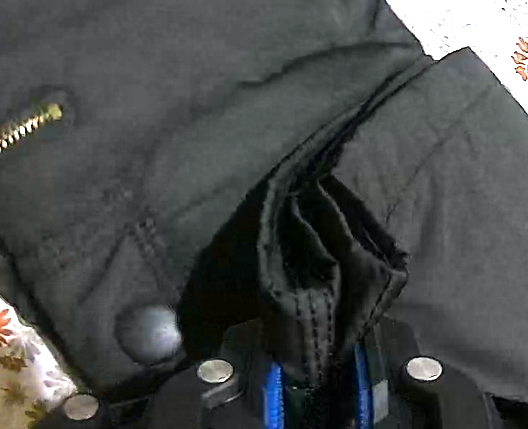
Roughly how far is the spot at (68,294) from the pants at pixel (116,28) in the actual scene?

Straight line: 9 cm.

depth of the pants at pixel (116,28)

Approximately 14 cm.

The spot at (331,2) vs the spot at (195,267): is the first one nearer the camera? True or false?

false

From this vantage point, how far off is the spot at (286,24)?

Looks like 18 cm.

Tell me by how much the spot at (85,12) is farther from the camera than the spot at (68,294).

Depth difference is 3 cm.

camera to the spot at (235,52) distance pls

The camera is 16 cm from the spot at (235,52).

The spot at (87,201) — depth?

Approximately 12 cm.

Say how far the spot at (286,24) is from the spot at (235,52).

Just about 4 cm.

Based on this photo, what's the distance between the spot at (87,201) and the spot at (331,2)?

The distance is about 16 cm.

